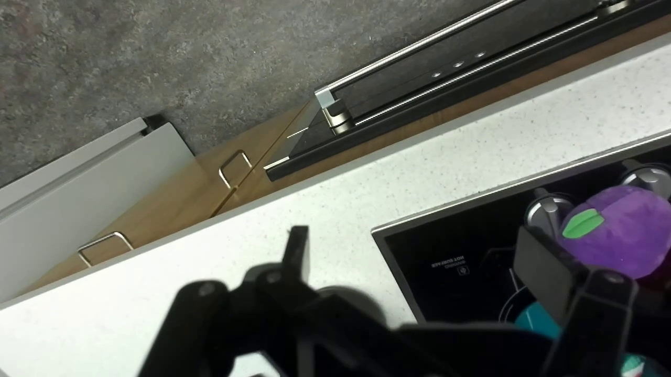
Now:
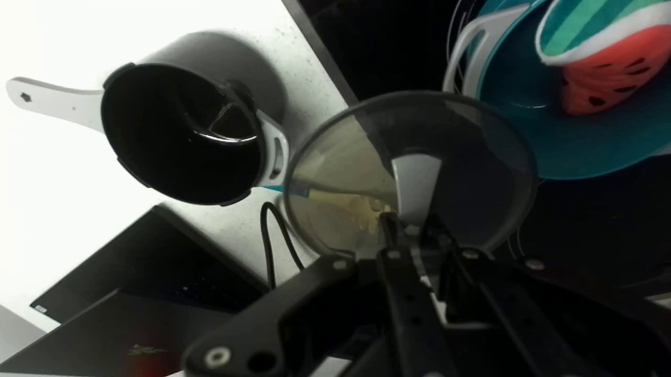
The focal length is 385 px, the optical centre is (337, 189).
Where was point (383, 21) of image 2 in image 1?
[458, 297]
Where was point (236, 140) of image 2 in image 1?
hidden
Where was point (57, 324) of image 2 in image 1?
out of view
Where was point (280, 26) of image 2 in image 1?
[389, 289]
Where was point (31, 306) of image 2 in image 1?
out of view
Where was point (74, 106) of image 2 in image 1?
hidden
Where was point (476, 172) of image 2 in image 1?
out of view
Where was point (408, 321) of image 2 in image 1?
on the gripper
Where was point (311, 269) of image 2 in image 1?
on the gripper
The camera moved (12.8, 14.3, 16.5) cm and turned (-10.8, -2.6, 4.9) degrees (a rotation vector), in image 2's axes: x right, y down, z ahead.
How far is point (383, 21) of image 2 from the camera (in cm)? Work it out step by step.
Match in image 1: (458, 297)
Lens distortion: small
Without the rotation = (458, 297) rotated by (10.8, 2.6, -4.9) degrees = (479, 212)
Shift in y = 212 - 21 = 191 px
Pixels from centre = 212 - 189 = 23 px
Depth = (focal length · move down - pixels from centre · move ahead) / shift = (385 · 14.3 - 23 · 16.5) / 191 = (5505.5 - 379.5) / 191 = 5126 / 191 = 26.8 cm
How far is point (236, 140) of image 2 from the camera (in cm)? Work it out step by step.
Match in image 1: hidden, so can't triangulate
Depth by eye ≈ 34.5 cm
